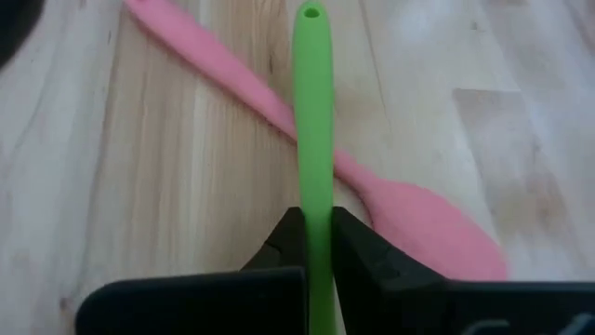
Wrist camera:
est. distance the pink spatula @ (x=408, y=219) to the green spatula @ (x=312, y=111): 5.9 centimeters
the pink spatula @ (x=408, y=219) camera depth: 12.0 centimeters
3D distance between the point at (x=135, y=99) and the point at (x=342, y=194): 9.2 centimeters
range the point at (x=255, y=32) to the point at (x=303, y=85): 6.5 centimeters
the green spatula @ (x=312, y=111) depth value: 9.9 centimeters
